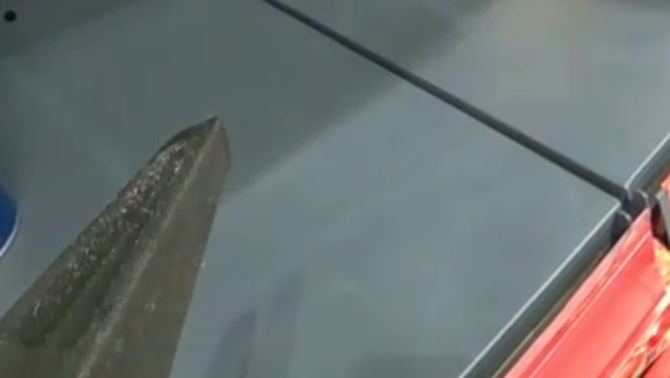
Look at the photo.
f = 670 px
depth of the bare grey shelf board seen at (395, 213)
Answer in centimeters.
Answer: 26.3 cm
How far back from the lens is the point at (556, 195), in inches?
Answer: 10.4 in
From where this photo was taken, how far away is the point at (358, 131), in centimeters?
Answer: 29.9 cm
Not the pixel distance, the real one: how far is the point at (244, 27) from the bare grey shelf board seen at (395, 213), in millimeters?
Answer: 154 mm
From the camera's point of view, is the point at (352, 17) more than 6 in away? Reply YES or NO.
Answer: YES
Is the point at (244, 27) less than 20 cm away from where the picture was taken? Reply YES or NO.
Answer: NO
